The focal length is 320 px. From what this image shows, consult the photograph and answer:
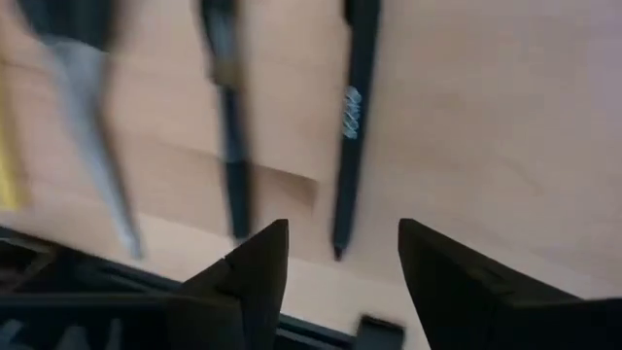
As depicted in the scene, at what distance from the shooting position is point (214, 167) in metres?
0.152

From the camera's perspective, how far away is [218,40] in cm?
11.9

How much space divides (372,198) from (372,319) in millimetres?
78

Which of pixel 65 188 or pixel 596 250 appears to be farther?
pixel 65 188

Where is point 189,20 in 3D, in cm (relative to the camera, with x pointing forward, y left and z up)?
(12.3, 4.9, 6.1)

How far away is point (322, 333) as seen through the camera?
0.613 feet

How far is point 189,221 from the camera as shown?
0.170 meters

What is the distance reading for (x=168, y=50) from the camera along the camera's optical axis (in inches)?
5.13

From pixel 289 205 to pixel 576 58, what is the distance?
122 mm

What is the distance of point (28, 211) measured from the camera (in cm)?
19.3

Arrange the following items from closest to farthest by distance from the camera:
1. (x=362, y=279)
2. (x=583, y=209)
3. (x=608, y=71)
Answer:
1. (x=608, y=71)
2. (x=583, y=209)
3. (x=362, y=279)

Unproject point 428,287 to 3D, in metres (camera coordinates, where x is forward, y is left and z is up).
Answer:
(0.082, -0.030, -0.029)

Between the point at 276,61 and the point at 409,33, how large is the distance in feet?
0.166

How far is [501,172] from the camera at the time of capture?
12.5cm

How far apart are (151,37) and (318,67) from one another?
0.071 m

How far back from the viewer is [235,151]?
0.138 m

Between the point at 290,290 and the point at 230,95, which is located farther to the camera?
the point at 290,290

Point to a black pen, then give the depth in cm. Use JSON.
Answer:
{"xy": [351, 126], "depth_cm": 12.2}
